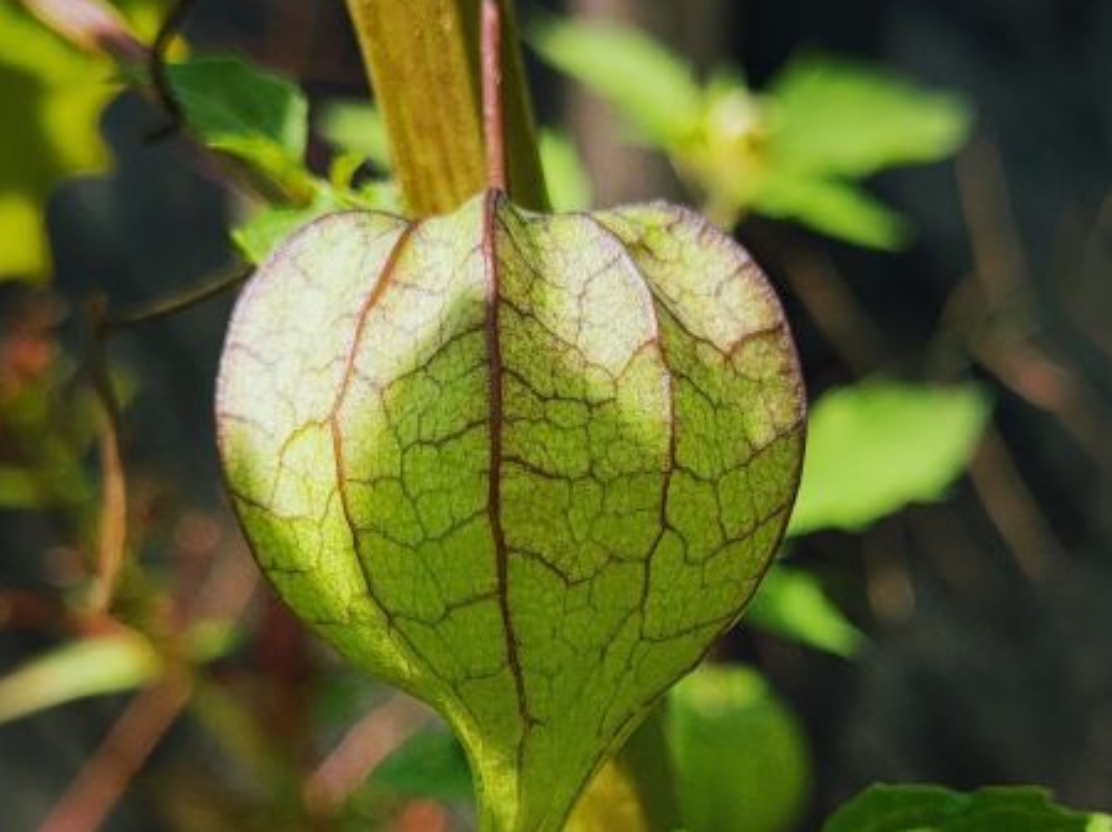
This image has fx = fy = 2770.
<question>How much distance separates the camera from the point at (490, 230)? Use a full sentence.</question>
<answer>Seen from the camera, the point at (490, 230) lies at a depth of 13.5 centimetres.</answer>
<question>In this picture, how far from the camera is the lantern-shaped fruit pod at (515, 467)? Use a full sentence.</question>
<answer>The lantern-shaped fruit pod at (515, 467) appears at a camera distance of 13.3 centimetres.</answer>
<question>Could you estimate how far the point at (633, 798) is from the camera? Use a full sentence.</question>
<answer>The point at (633, 798) is at a depth of 15.3 centimetres.</answer>
<question>Distance of the point at (609, 813) from the lens? Use a full sentence.</question>
<answer>From where the picture was taken, the point at (609, 813) is about 15.3 centimetres away.</answer>
